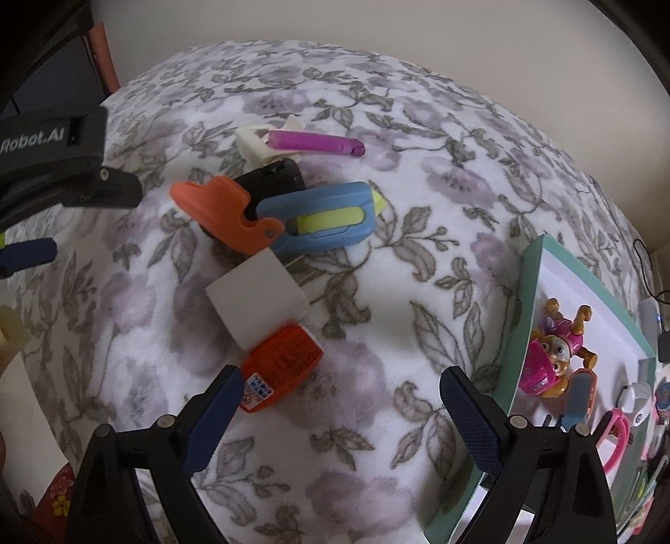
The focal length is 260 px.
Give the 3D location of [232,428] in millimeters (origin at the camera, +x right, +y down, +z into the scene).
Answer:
(-61, 76, 123)

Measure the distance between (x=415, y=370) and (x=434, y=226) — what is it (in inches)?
4.09

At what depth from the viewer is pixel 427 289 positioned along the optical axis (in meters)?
0.160

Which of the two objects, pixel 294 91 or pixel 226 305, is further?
pixel 294 91

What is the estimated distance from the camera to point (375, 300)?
15.5 centimetres

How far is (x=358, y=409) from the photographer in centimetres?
13.3

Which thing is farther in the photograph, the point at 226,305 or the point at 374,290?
the point at 374,290

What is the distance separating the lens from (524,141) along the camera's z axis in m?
0.246

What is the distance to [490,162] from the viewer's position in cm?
21.0

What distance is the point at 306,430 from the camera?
0.416ft

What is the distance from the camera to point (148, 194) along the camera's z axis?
0.568ft

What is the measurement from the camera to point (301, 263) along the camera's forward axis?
0.160 meters

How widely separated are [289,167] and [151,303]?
5.13 inches

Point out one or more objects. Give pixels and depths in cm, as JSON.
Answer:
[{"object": "pink toy pup", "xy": [553, 355], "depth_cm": 11.2}, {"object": "floral fleece blanket", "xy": [418, 234], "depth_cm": 17.3}]

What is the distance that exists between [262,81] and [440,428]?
0.420 m

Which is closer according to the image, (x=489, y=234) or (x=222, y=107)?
(x=489, y=234)

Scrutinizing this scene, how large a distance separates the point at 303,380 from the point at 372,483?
7.4cm

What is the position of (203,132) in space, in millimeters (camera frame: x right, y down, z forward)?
(-141, -169, 201)
